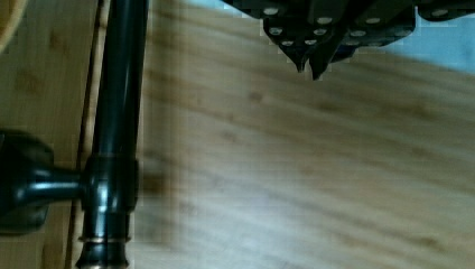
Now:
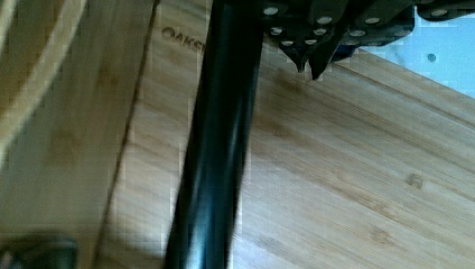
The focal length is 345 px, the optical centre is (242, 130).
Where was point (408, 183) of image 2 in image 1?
[251, 97]
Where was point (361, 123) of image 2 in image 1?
[215, 60]
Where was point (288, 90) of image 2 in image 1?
[159, 45]
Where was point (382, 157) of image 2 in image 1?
[231, 82]
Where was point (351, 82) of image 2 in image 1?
[206, 31]
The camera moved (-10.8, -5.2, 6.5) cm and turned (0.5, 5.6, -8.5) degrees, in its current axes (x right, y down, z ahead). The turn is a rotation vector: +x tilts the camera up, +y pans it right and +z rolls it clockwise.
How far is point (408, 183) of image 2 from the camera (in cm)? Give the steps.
Same point in image 1: (251, 97)
Lens distortion: small
With the camera's turn undone = (251, 97) rotated by (-0.5, -5.6, 8.5) degrees = (222, 99)
Parallax in x = 222 − 408 = -186 px
Pixels from centre = 222 − 242 = -20 px
Depth = (focal length × move right − pixels from centre × move ahead) / parallax = (345 × (-10.8) − (-20) × 6.5) / (-186) = (-3726 − (-130)) / (-186) = -3596 / (-186) = 19.3 cm
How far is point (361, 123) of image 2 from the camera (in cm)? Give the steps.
Same point in image 1: (215, 60)
Lens distortion: small
With the camera's turn undone = (215, 60) rotated by (-0.5, -5.6, 8.5) degrees = (191, 57)
Parallax in x = 191 − 361 = -170 px
Pixels from centre = 191 − 242 = -51 px
Depth = (focal length × move right − pixels from centre × move ahead) / parallax = (345 × (-10.8) − (-51) × 6.5) / (-170) = (-3726 − (-331.5)) / (-170) = -3394.5 / (-170) = 20.0 cm
